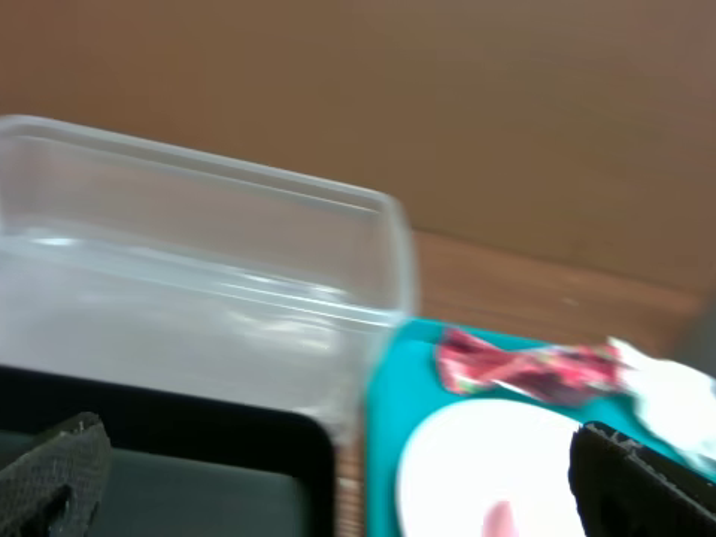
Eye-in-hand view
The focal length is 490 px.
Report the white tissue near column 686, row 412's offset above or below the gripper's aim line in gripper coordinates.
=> Down by 18.5 cm.
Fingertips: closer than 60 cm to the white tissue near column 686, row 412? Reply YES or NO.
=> YES.
